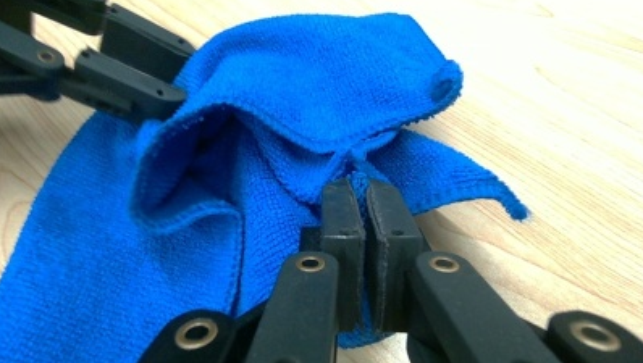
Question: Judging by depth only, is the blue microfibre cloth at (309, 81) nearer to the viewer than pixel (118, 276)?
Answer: No

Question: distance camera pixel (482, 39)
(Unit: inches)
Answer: 7.9 in

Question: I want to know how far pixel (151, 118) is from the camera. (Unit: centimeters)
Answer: 14.6 cm

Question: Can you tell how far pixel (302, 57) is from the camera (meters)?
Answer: 0.142 m

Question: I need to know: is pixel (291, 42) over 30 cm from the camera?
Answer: No

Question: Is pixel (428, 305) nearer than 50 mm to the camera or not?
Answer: No

